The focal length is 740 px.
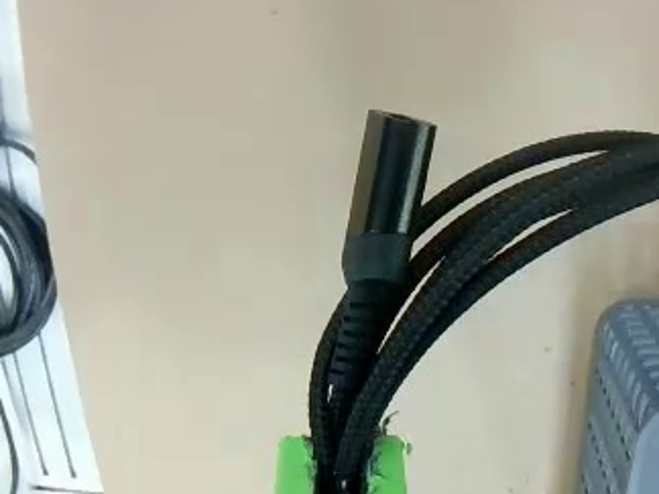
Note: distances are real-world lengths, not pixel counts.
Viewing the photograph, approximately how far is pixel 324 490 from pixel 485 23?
10.40 inches

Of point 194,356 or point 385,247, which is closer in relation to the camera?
point 385,247

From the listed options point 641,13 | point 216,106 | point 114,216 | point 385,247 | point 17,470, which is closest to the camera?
point 385,247

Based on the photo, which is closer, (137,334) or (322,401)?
(322,401)

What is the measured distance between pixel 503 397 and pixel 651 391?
133mm

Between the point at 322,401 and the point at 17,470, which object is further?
the point at 17,470

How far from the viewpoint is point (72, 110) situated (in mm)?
377

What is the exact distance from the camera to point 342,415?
0.452 feet

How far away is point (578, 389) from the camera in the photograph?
15.27 inches

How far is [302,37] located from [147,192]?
116mm

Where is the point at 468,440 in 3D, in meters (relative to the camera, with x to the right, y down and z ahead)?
(0.080, 0.110, 0.406)

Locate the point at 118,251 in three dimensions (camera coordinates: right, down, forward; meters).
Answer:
(-0.117, 0.002, 0.398)

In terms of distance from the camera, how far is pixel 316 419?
141 millimetres

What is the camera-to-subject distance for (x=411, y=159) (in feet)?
0.42

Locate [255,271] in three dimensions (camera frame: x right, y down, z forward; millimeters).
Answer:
(-40, 13, 392)

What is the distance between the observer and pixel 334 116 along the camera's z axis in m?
0.36

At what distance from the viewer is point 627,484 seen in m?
0.27

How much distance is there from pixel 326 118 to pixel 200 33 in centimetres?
7.7

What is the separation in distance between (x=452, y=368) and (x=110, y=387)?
20.3 centimetres

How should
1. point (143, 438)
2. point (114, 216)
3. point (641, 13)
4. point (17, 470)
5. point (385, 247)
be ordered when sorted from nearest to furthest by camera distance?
point (385, 247) < point (641, 13) < point (114, 216) < point (143, 438) < point (17, 470)

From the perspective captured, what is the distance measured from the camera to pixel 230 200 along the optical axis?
1.251 ft

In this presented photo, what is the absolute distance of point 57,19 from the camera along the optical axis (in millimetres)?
362

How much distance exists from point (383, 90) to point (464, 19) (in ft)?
0.17
